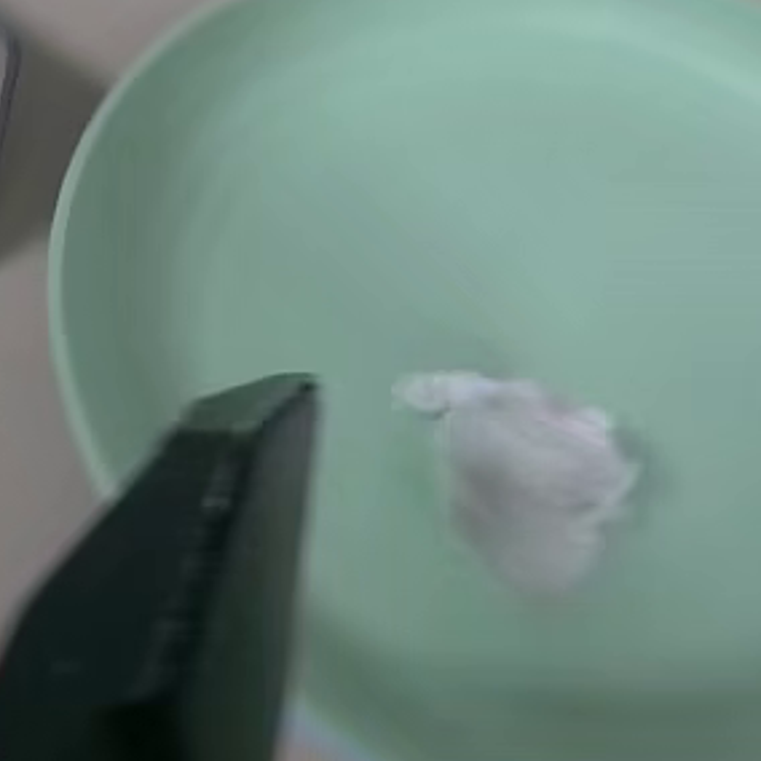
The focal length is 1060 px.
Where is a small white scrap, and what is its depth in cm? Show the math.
Position in the image: (515, 470)
Edges: (492, 378), (584, 575)
Apparent span = sqrt((584 - 492)^2 + (575 - 378)^2) = 217 px
Actual span: about 3.9 cm
Depth = focal length * actual span / apparent span = 1060 * 3.9 / 217 = 19.1 cm
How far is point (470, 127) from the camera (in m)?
0.237
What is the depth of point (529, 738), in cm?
15.8
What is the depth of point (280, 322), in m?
0.199
